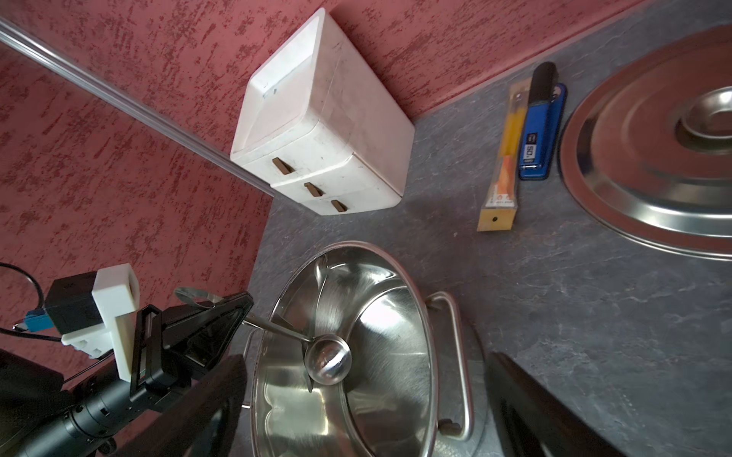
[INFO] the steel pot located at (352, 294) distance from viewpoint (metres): 0.44
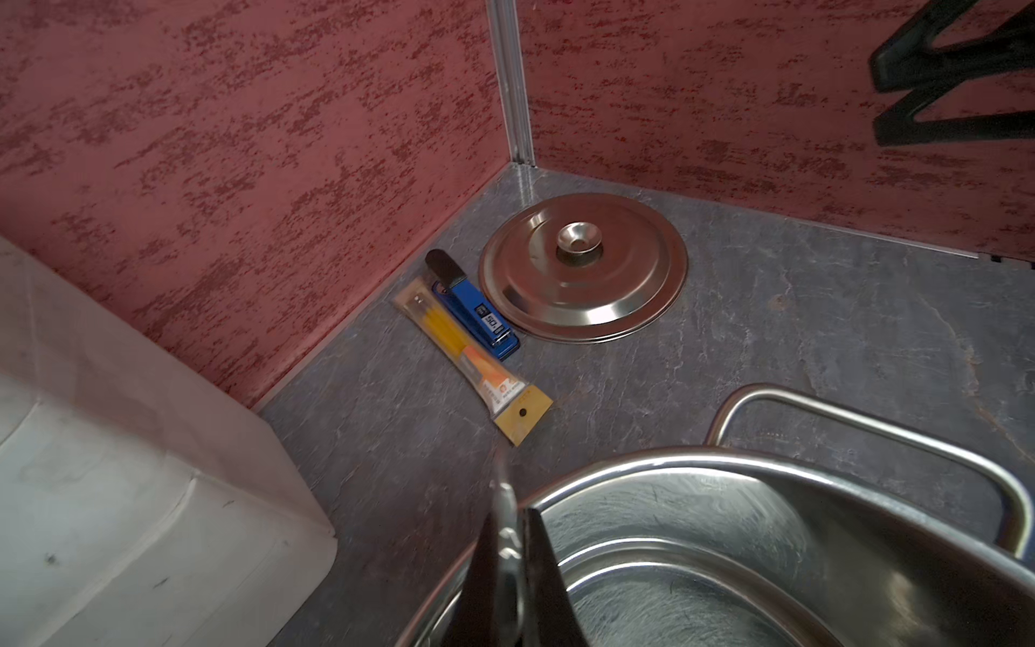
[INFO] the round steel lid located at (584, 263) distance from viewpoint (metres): 0.45
